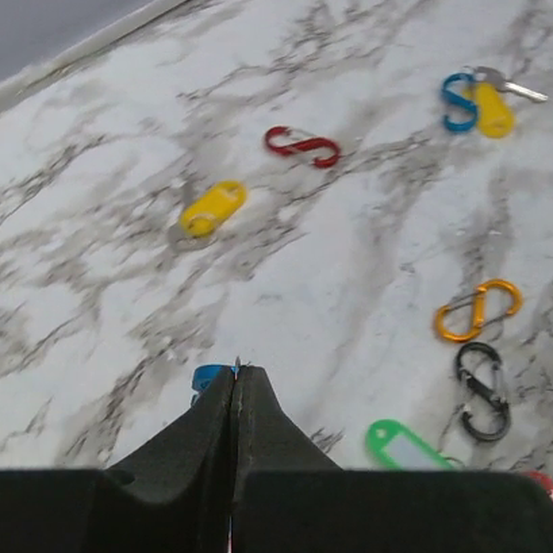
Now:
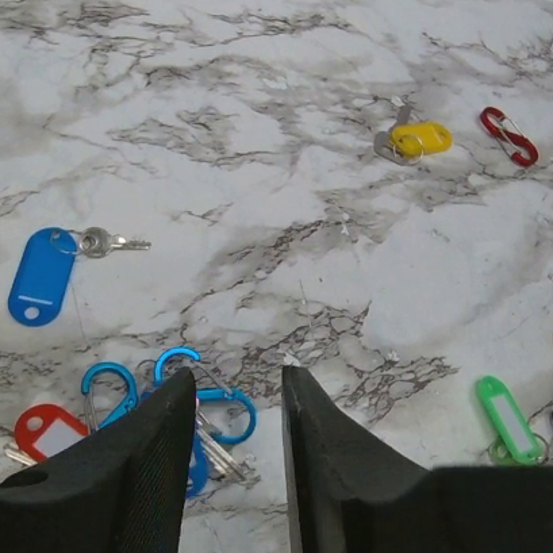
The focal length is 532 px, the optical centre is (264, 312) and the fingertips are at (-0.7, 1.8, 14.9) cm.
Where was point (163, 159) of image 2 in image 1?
out of view
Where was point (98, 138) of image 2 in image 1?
out of view
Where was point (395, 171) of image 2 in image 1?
[200, 258]
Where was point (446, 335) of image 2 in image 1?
[316, 403]
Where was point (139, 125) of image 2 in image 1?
out of view
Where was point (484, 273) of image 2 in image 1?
[332, 309]
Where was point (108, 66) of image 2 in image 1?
out of view
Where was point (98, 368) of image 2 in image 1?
out of view
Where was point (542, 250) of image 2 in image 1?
[385, 244]
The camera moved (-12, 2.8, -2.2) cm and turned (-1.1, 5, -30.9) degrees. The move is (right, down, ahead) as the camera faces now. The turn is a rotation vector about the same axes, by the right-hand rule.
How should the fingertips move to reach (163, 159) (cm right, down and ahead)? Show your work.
Same point in image 1: out of view, so can't triangulate
Depth by eye ≈ 28.1 cm
Right of the camera = (x - centre x) × depth / focal length = (163 - 264) × 28.1 / 532 = -5.3 cm
Down from the camera = (y - centre y) × depth / focal length = (159 - 312) × 28.1 / 532 = -8.1 cm
From the fingertips = (right, down, depth) - fingertips = (-5.3, -8.1, 28.1) - (-0.7, 1.8, 14.9) = (-4.6, -9.9, 13.2) cm
If I closed now, would that point be between the fingertips? no
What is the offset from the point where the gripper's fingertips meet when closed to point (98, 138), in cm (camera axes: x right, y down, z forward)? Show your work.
Same point in image 1: out of view, so can't triangulate
Depth by eye ≈ 27.6 cm
Right of the camera = (x - centre x) × depth / focal length = (98 - 264) × 27.6 / 532 = -8.6 cm
Down from the camera = (y - centre y) × depth / focal length = (138 - 312) × 27.6 / 532 = -9.0 cm
From the fingertips = (right, down, depth) - fingertips = (-8.6, -9.0, 27.6) - (-0.7, 1.8, 14.9) = (-7.9, -10.8, 12.7) cm
If I closed now, would that point be between the fingertips? no
